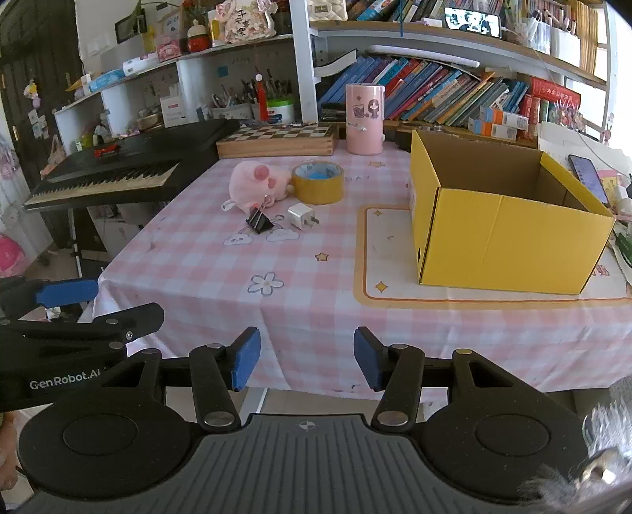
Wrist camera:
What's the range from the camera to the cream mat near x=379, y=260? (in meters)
That's 0.346 meters.

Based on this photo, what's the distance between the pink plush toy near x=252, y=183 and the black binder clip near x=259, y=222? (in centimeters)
Around 6.0 centimeters.

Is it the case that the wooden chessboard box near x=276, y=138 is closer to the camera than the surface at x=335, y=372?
no

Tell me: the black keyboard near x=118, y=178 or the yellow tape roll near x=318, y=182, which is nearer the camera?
The yellow tape roll, it seems.

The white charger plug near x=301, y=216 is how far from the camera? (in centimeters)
Close to 39.6 centimeters.

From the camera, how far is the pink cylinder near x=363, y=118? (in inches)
Looks like 22.7 inches.

